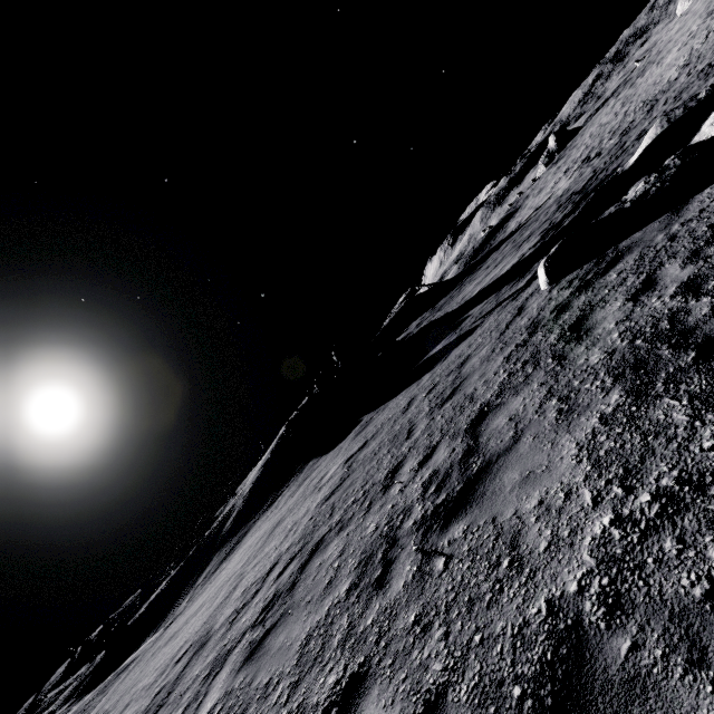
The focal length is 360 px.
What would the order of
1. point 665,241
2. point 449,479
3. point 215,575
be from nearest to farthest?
point 449,479
point 665,241
point 215,575

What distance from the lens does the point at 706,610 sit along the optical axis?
5.90 feet

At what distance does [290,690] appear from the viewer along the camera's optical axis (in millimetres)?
4023

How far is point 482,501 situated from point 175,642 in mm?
12008

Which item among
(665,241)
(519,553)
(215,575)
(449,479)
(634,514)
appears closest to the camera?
(634,514)

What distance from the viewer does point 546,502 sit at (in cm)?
324

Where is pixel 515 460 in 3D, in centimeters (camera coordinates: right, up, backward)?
(185, -120, -414)

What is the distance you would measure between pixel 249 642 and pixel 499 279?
18.0 metres

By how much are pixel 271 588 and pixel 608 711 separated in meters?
6.92

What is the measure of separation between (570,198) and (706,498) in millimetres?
29473

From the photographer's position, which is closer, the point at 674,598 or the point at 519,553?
the point at 674,598

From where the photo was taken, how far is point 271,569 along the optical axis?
27.6 feet

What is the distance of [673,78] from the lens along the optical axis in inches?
1242

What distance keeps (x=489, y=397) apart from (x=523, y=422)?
1.64m

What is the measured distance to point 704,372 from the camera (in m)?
3.04

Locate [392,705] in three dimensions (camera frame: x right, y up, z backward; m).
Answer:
(0.28, -2.74, -2.81)

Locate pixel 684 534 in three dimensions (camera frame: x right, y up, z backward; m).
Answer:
(1.97, -1.07, -2.15)

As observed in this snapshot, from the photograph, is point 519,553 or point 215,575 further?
point 215,575

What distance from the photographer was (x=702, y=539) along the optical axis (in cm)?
206

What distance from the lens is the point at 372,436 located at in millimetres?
11320

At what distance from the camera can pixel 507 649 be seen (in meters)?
2.44

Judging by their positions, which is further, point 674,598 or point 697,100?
point 697,100

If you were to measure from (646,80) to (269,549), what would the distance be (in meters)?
69.2
